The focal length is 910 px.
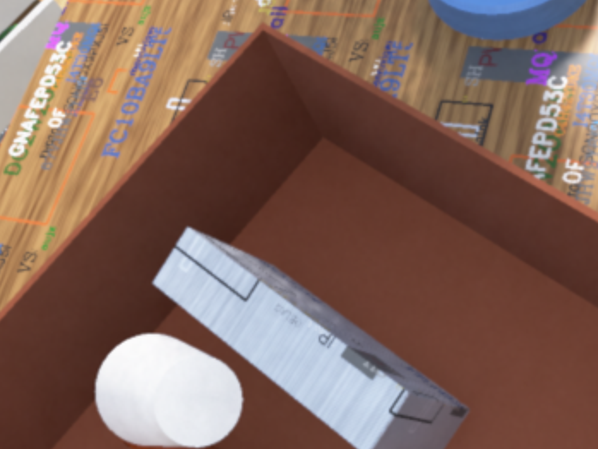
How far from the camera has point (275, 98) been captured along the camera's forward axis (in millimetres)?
615

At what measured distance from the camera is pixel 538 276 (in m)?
0.564

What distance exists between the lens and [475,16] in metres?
0.646

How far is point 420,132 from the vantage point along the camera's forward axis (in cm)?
52.2

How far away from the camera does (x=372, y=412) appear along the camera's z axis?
1.491 ft

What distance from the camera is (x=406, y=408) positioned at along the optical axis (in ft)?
1.495

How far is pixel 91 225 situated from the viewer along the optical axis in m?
0.554

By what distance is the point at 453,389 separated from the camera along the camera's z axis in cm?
54.8

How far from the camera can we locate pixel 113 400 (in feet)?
1.662
